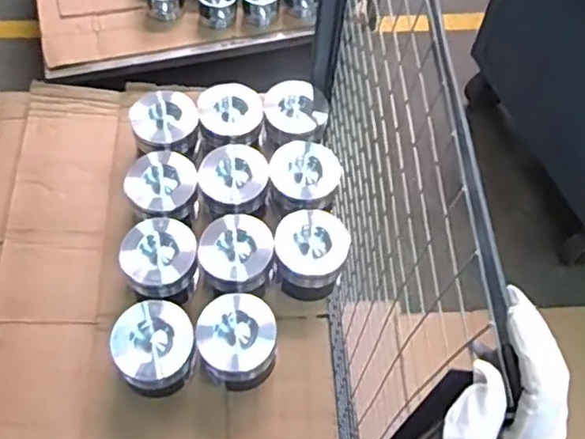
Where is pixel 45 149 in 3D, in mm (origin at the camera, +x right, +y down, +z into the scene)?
(-448, -128, 1123)

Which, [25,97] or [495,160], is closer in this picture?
[25,97]

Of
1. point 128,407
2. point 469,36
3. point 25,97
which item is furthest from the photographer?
point 469,36

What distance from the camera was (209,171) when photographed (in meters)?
1.039

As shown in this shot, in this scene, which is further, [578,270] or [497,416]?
[578,270]

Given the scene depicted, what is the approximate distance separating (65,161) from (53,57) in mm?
841

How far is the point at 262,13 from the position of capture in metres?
1.872

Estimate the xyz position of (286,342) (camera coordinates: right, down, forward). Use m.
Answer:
(-0.011, 0.189, 0.995)

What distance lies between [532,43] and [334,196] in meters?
0.921

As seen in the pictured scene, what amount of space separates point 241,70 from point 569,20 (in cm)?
95.3

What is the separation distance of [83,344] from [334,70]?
59.9 cm

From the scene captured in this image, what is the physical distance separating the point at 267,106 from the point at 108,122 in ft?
1.011

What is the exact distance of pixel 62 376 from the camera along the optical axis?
952 millimetres

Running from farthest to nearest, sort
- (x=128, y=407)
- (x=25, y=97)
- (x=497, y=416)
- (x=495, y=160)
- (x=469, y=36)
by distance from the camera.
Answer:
(x=469, y=36)
(x=495, y=160)
(x=25, y=97)
(x=128, y=407)
(x=497, y=416)

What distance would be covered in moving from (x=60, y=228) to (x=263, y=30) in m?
1.086

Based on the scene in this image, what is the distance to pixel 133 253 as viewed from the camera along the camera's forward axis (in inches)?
37.44

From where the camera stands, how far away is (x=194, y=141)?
43.80 inches

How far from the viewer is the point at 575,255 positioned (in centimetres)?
168.1

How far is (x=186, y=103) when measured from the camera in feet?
3.596

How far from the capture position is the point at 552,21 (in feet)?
5.085

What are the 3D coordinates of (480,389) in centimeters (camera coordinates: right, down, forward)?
(10.2, 9.1, 35.1)

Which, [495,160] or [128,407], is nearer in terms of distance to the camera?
[128,407]

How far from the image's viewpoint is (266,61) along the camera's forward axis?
6.532 ft
